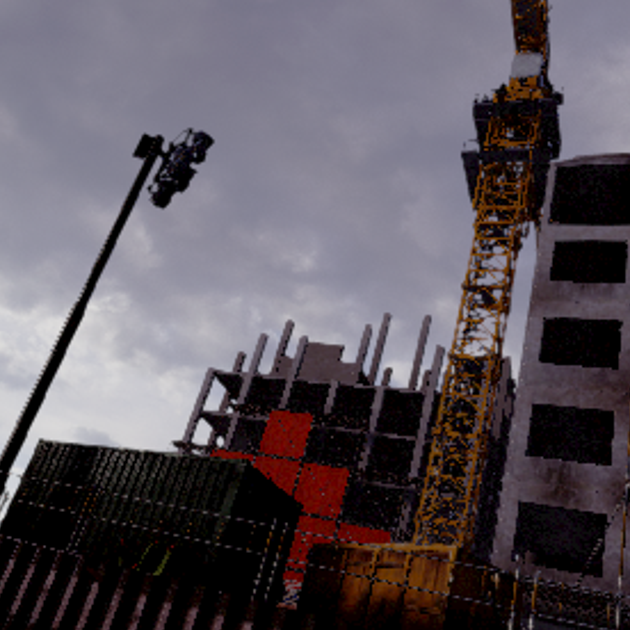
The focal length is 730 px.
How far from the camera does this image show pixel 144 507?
14.5 meters

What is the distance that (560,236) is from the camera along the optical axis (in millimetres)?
32798

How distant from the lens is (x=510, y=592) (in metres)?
12.5

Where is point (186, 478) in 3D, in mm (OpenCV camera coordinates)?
(-2629, 3326, 14510)

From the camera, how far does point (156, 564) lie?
1366 cm

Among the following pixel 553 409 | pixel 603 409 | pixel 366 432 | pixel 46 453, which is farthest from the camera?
pixel 366 432

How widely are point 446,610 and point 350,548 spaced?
2663mm

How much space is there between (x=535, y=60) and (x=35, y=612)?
53.9m

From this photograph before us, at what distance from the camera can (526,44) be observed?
5660 centimetres

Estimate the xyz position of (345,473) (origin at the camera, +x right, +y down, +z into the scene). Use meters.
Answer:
(2.15, 11.82, 53.66)

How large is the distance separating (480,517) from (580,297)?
33.0 metres

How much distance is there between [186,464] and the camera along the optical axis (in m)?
14.7

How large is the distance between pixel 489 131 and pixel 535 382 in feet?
91.8

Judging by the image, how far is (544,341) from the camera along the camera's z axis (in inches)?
1312

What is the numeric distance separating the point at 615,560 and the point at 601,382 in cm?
677

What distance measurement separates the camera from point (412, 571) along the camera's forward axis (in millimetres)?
12354

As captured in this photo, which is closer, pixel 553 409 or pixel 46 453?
pixel 46 453

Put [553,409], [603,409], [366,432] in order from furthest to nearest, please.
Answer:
[366,432]
[553,409]
[603,409]

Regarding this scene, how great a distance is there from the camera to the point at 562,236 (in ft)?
108

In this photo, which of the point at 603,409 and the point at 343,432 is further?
the point at 343,432

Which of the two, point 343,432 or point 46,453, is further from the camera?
point 343,432

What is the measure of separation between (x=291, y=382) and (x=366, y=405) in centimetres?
677

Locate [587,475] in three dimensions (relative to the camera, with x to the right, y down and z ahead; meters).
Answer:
(9.74, 5.86, 26.73)
